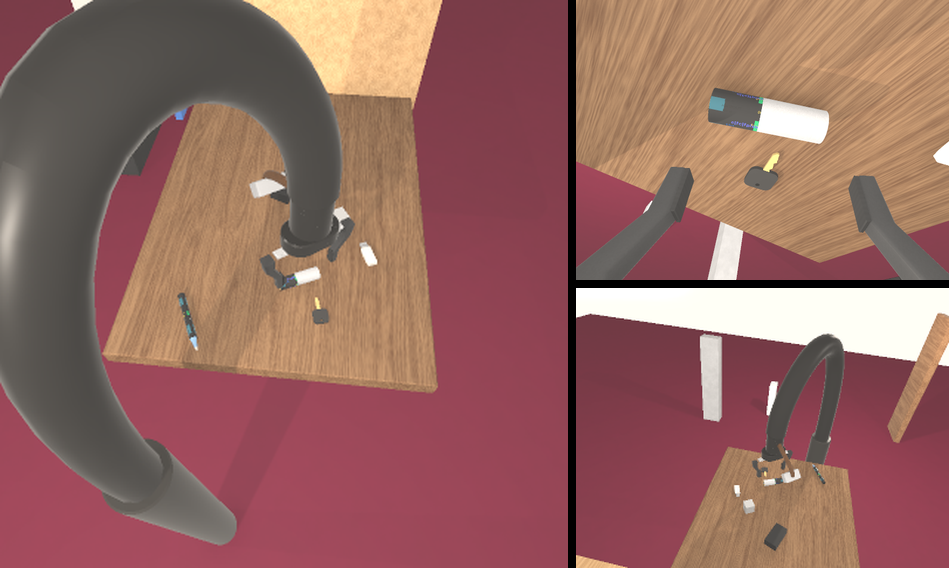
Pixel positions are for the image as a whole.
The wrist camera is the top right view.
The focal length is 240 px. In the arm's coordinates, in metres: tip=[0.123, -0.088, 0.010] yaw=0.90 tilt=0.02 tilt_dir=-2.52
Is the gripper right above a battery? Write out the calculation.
Battery: pixel (767, 116)
Spot straight below the gripper: (773, 124)
Offset right in the image ≈ -0.004 m
Offset up in the image ≈ 0.021 m
Image right, in the arm's axes = (cos(yaw), sin(yaw)) = (cos(0.90), sin(0.90)) = (0.622, 0.783)
Image up, in the arm's axes = (-sin(yaw), cos(yaw)) = (-0.783, 0.622)
Move = offset right × image right + offset up × image up = -0.004 × (0.622, 0.783) + 0.021 × (-0.783, 0.622) = (-0.019, 0.010) m
Target = tip + move = (0.123, -0.088) + (-0.019, 0.010) = (0.104, -0.078) m
Length of the move = √((-0.019)² + 0.010²) = 0.021 m
Lined up (within 0.02 m)? 0.021 ≥ 0.02, so no
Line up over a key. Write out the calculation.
Key: pixel (762, 175)
Spot straight below the gripper: (773, 124)
Offset right in the image ≈ -0.008 m
Offset up in the image ≈ -0.053 m
Image right, in the arm's axes = (cos(yaw), sin(yaw)) = (cos(0.90), sin(0.90)) = (0.622, 0.783)
Image up, in the arm's axes = (-sin(yaw), cos(yaw)) = (-0.783, 0.622)
Move = offset right × image right + offset up × image up = -0.008 × (0.622, 0.783) + (-0.053) × (-0.783, 0.622) = (0.037, -0.039) m
Target = tip + move = (0.123, -0.088) + (0.037, -0.039) = (0.160, -0.127) m
Length of the move = √(0.037² + (-0.039)²) = 0.054 m
Lined up before the move (within 0.02 m)? 0.054 ≥ 0.02, so no
